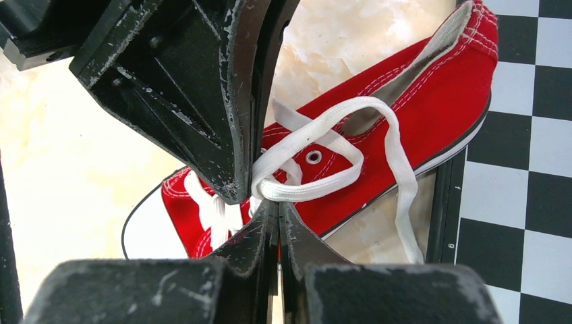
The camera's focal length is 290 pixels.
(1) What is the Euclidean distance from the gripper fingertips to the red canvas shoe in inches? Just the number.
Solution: 3.6
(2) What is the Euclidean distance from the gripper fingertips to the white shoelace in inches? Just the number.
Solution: 1.7
